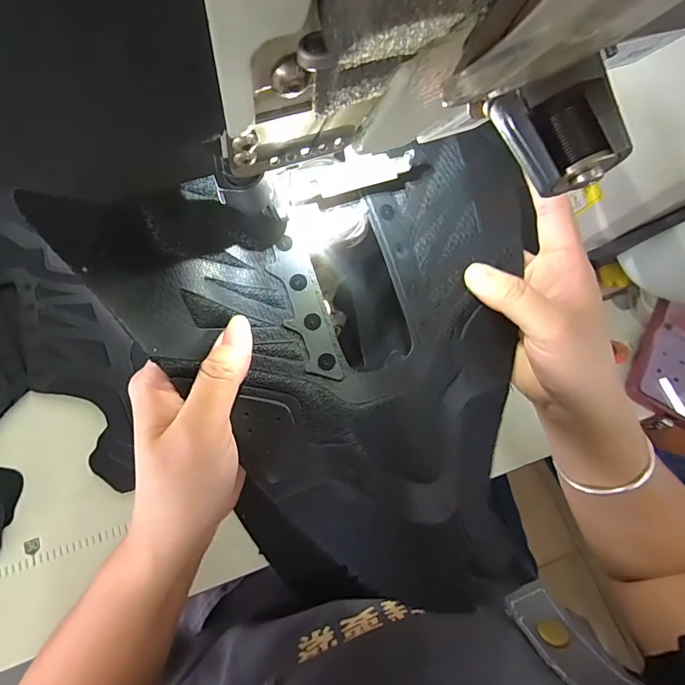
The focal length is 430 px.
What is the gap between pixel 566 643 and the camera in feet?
0.809

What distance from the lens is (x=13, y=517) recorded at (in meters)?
0.327

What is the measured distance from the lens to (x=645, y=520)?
311 mm

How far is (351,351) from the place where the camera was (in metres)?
0.377

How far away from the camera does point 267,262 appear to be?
21.3cm

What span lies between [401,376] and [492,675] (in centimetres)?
16.6

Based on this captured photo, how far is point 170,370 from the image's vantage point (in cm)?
18.4

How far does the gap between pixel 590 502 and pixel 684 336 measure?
213 millimetres

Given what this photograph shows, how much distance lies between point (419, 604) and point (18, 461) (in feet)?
1.103

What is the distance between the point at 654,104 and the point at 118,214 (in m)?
0.330

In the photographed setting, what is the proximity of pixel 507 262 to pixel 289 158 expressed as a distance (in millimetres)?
161

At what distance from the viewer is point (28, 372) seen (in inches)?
14.17

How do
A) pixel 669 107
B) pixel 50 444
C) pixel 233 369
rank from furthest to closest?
1. pixel 50 444
2. pixel 669 107
3. pixel 233 369

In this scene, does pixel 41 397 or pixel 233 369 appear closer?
pixel 233 369

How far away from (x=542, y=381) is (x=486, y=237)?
8.8 cm

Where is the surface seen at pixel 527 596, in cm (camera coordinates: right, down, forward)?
(11.3, 15.5, 27.2)

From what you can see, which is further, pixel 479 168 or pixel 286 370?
pixel 479 168

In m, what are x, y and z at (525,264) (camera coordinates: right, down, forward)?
(0.108, -0.047, 0.259)

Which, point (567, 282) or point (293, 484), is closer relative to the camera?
point (293, 484)

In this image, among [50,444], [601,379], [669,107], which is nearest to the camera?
[601,379]

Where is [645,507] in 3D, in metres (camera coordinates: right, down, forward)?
(0.208, 0.114, 0.310)

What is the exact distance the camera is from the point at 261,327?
0.695 ft

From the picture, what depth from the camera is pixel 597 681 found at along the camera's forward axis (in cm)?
22.2
